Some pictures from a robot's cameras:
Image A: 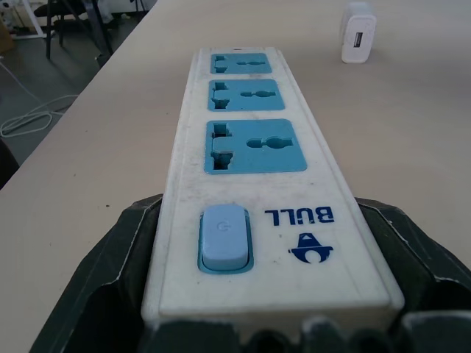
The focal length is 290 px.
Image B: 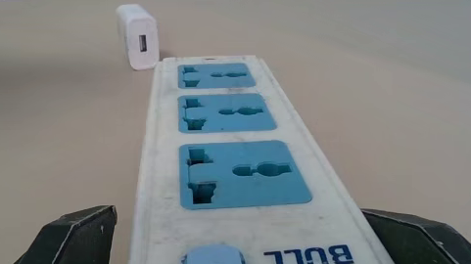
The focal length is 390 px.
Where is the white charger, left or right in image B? left
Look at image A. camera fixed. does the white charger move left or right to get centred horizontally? left
